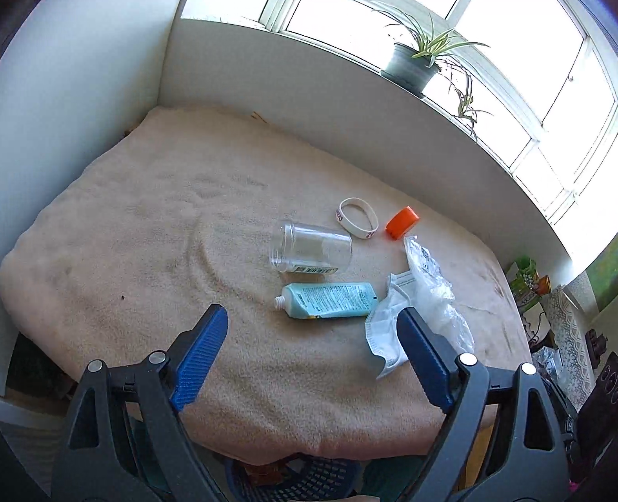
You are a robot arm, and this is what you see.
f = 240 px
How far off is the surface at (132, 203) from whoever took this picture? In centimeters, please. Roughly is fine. Its depth is about 20 centimeters.
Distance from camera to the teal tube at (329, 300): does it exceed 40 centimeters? No.
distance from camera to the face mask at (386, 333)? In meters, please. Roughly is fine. 0.18 meters from the camera.
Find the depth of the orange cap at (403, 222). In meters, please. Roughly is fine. Close to 0.30 meters.
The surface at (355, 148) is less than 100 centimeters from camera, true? Yes.
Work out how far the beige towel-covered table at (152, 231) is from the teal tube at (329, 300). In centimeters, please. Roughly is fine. It comes to 17 centimeters.
